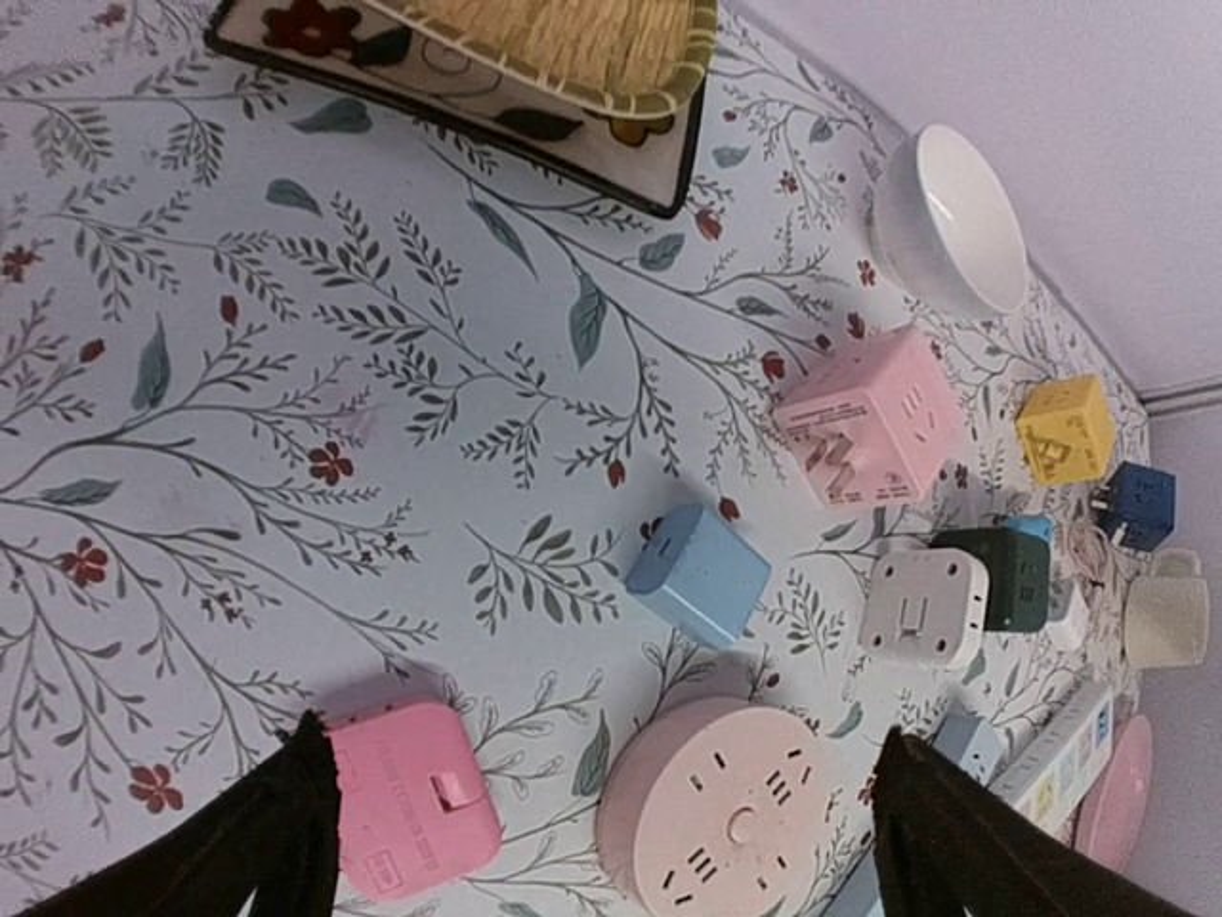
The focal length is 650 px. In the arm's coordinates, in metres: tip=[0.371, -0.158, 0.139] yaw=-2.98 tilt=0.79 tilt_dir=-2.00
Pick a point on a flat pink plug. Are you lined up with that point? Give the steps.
Flat pink plug: pixel (392, 803)
Going straight down, the gripper lands at: (419, 666)
Gap right in the image: about -0.014 m
Gap up in the image: about -0.043 m
Image right, in the arm's axes = (cos(yaw), sin(yaw)) = (cos(-2.98), sin(-2.98)) = (-0.987, -0.161)
Image up, in the arm's axes = (-sin(yaw), cos(yaw)) = (0.161, -0.987)
Move = gap right * image right + gap up * image up = -0.014 * (-0.987, -0.161) + (-0.043) * (0.161, -0.987) = (0.007, 0.045) m
New position = tip + move = (0.371, -0.158) + (0.007, 0.045) = (0.378, -0.113) m
Distance to move = sqrt(0.007^2 + 0.045^2) = 0.046 m
Lined up (within 0.02 m)? 0.046 >= 0.02, so no
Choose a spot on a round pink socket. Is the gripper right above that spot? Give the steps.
Round pink socket: pixel (736, 833)
Going straight down, the gripper lands at: (419, 666)
Gap right in the image: about 0.113 m
Gap up in the image: about -0.073 m
Image right, in the arm's axes = (cos(yaw), sin(yaw)) = (cos(-2.98), sin(-2.98)) = (-0.987, -0.161)
Image up, in the arm's axes = (-sin(yaw), cos(yaw)) = (0.161, -0.987)
Move = gap right * image right + gap up * image up = 0.113 * (-0.987, -0.161) + (-0.073) * (0.161, -0.987) = (-0.123, 0.054) m
New position = tip + move = (0.371, -0.158) + (-0.123, 0.054) = (0.248, -0.104) m
Distance to move = sqrt((-0.123)^2 + 0.054^2) = 0.134 m
Lined up (within 0.02 m)? 0.134 >= 0.02, so no
